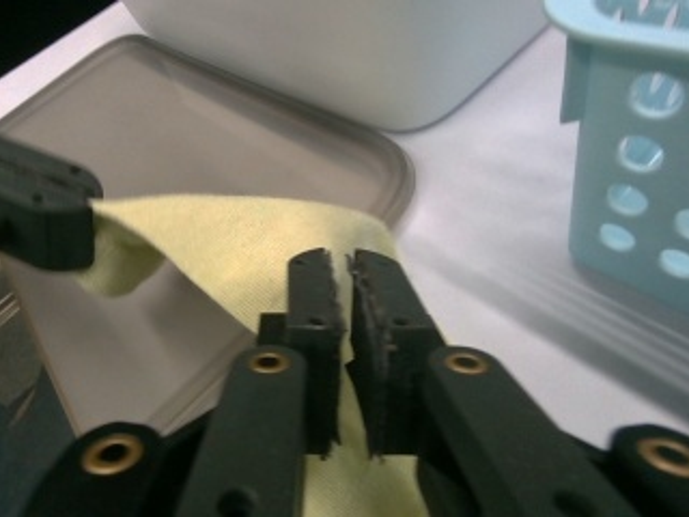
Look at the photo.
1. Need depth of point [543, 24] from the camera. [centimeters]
From where the picture was taken, point [543, 24] is about 21.9 centimeters away.
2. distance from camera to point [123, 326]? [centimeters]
The estimated depth of point [123, 326] from the camera is 18.4 centimeters.
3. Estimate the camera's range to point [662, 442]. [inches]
Relative to the camera, point [662, 442] sits at a depth of 2.3 inches.
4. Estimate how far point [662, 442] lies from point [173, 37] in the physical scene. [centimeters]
The 3D distance between point [173, 37] and point [662, 442] comes to 33.4 centimeters.
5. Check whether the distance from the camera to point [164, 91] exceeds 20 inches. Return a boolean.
False
